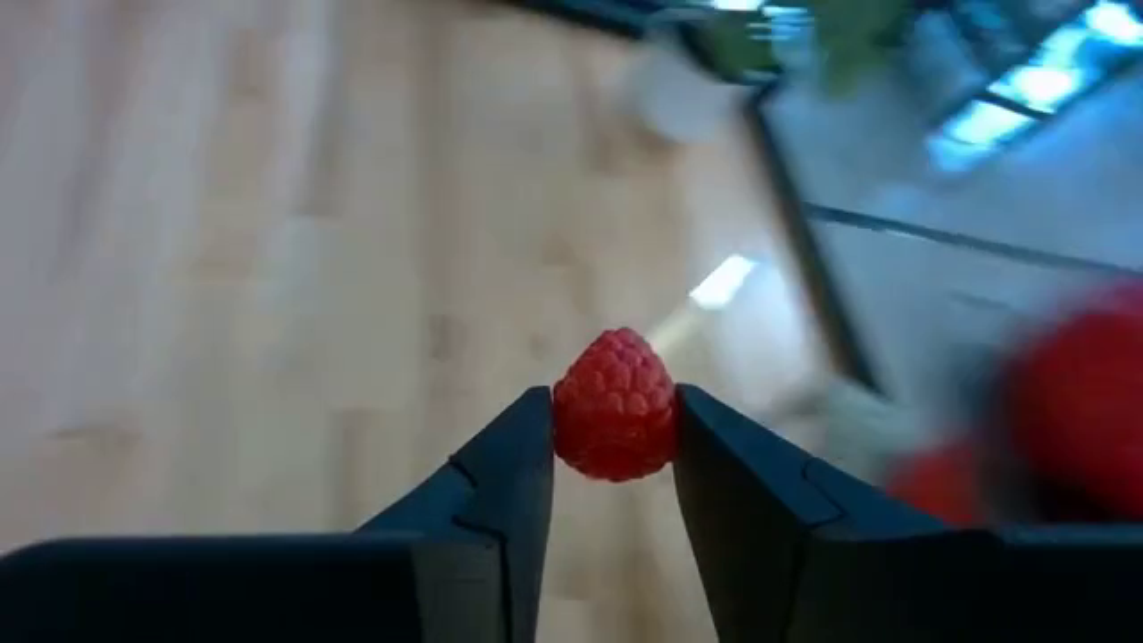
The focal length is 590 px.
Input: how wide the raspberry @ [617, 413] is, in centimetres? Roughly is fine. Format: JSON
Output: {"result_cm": 2}
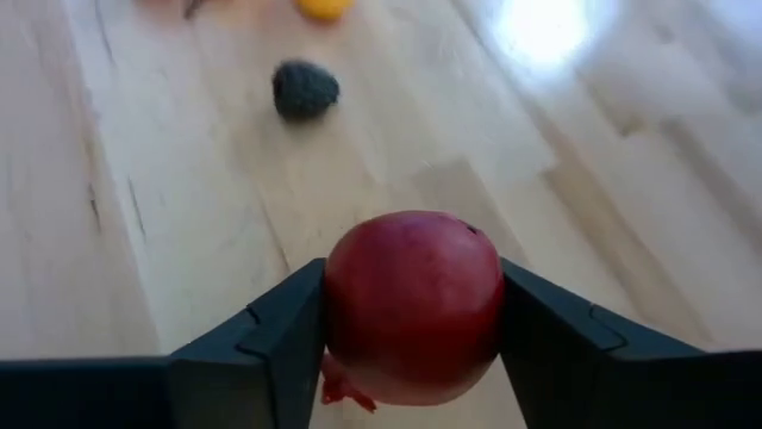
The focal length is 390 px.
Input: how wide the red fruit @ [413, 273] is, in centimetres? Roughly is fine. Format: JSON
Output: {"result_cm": 4}
